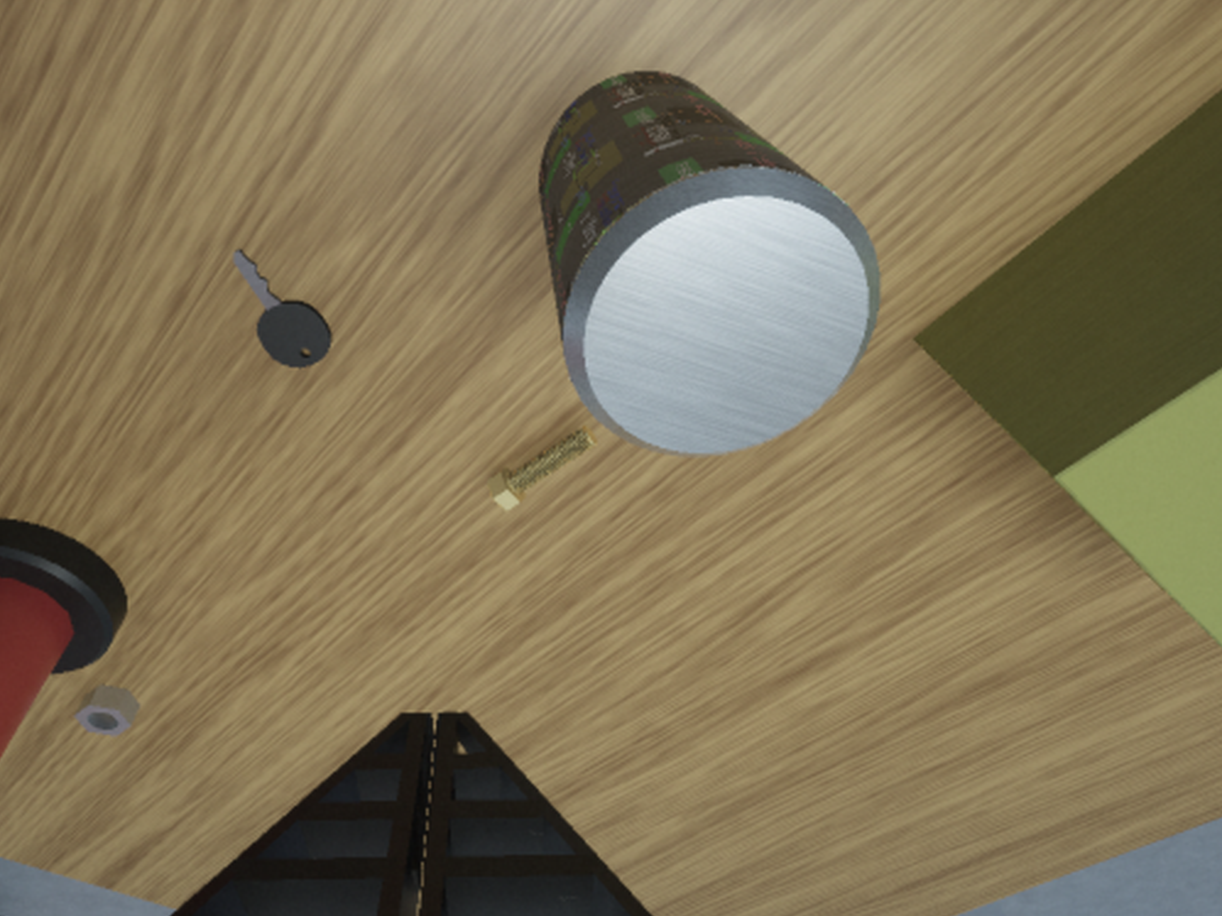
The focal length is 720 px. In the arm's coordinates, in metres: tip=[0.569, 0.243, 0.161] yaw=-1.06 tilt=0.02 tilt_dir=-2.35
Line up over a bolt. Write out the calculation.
Bolt: at (537, 469)
Going straight down, the gripper lands at: (472, 260)
Gap right in the image ≈ 0.025 m
Gap up in the image ≈ -0.086 m
Image right, in the arm's axes = (cos(yaw), sin(yaw)) = (cos(-1.06), sin(-1.06)) = (0.489, -0.872)
Image up, in the arm's axes = (-sin(yaw), cos(yaw)) = (0.872, 0.489)
Move = gap right × image right + gap up × image up = 0.025 × (0.489, -0.872) + (-0.086) × (0.872, 0.489) = (-0.063, -0.064) m
New position = tip + move = (0.569, 0.243) + (-0.063, -0.064) = (0.506, 0.179) m
Length of the move = √((-0.063)² + (-0.064)²) = 0.090 m
Lined up to begin with (within 0.02 m)? 0.090 ≥ 0.02, so no
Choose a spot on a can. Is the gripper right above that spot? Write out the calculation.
Can: at (696, 270)
Going straight down, the gripper lands at: (472, 260)
Gap right in the image ≈ 0.048 m
Gap up in the image ≈ 0.045 m
Image right, in the arm's axes = (cos(yaw), sin(yaw)) = (cos(-1.06), sin(-1.06)) = (0.489, -0.872)
Image up, in the arm's axes = (-sin(yaw), cos(yaw)) = (0.872, 0.489)
Move = gap right × image right + gap up × image up = 0.048 × (0.489, -0.872) + 0.045 × (0.872, 0.489) = (0.063, -0.020) m
New position = tip + move = (0.569, 0.243) + (0.063, -0.020) = (0.632, 0.223) m
Length of the move = √(0.063² + (-0.020)²) = 0.066 m
Lined up (within 0.02 m)? 0.066 ≥ 0.02, so no
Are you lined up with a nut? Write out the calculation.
Nut: at (106, 711)
Going straight down, the gripper lands at: (472, 260)
Gap right in the image ≈ -0.206 m
Gap up in the image ≈ -0.248 m
Image right, in the arm's axes = (cos(yaw), sin(yaw)) = (cos(-1.06), sin(-1.06)) = (0.489, -0.872)
Image up, in the arm's axes = (-sin(yaw), cos(yaw)) = (0.872, 0.489)
Move = gap right × image right + gap up × image up = -0.206 × (0.489, -0.872) + (-0.248) × (0.872, 0.489) = (-0.317, 0.058) m
New position = tip + move = (0.569, 0.243) + (-0.317, 0.058) = (0.252, 0.301) m
Length of the move = √((-0.317)² + 0.058²) = 0.322 m
Lined up (within 0.02 m)? 0.322 ≥ 0.02, so no
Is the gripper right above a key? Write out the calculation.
Key: at (285, 322)
Going straight down, the gripper lands at: (472, 260)
Gap right in the image ≈ -0.071 m
Gap up in the image ≈ -0.022 m
Image right, in the arm's axes = (cos(yaw), sin(yaw)) = (cos(-1.06), sin(-1.06)) = (0.489, -0.872)
Image up, in the arm's axes = (-sin(yaw), cos(yaw)) = (0.872, 0.489)
Move = gap right × image right + gap up × image up = -0.071 × (0.489, -0.872) + (-0.022) × (0.872, 0.489) = (-0.054, 0.051) m
New position = tip + move = (0.569, 0.243) + (-0.054, 0.051) = (0.515, 0.294) m
Length of the move = √((-0.054)² + 0.051²) = 0.074 m
Lined up (within 0.02 m)? 0.074 ≥ 0.02, so no
